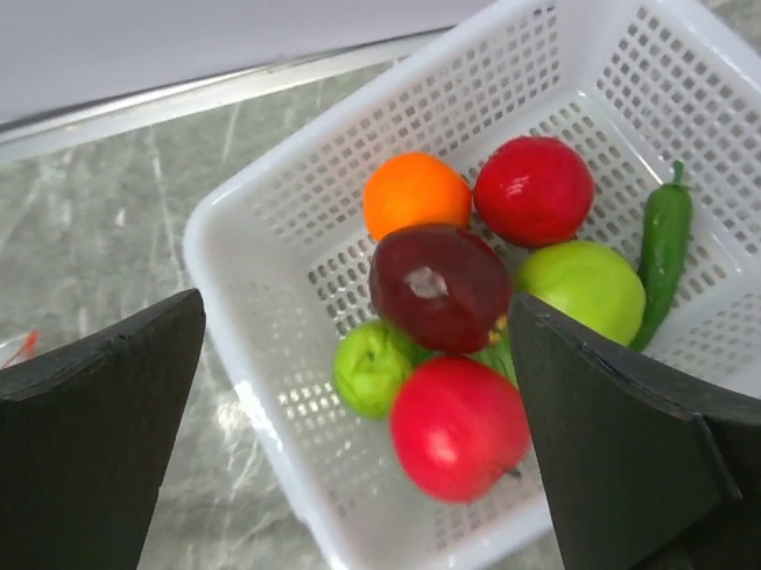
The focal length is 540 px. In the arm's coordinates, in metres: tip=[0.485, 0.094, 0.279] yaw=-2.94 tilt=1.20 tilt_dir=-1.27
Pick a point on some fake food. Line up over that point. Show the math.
Fake food: pixel (464, 311)
Going straight down, the gripper lands at: (436, 361)
Error right in the image: about 0.019 m
Error up in the image: about 0.024 m
Image right, in the arm's axes = (cos(yaw), sin(yaw)) = (cos(-2.94), sin(-2.94)) = (-0.980, -0.200)
Image up, in the arm's axes = (-sin(yaw), cos(yaw)) = (0.200, -0.980)
Move = error right * image right + error up * image up = 0.019 * (-0.980, -0.200) + 0.024 * (0.200, -0.980) = (-0.014, -0.027) m
Goal = tip + move = (0.485, 0.094) + (-0.014, -0.027) = (0.471, 0.067) m
Distance to move = sqrt((-0.014)^2 + (-0.027)^2) = 0.030 m
Lined up before the move (within 0.02 m)? 0.030 >= 0.02, so no
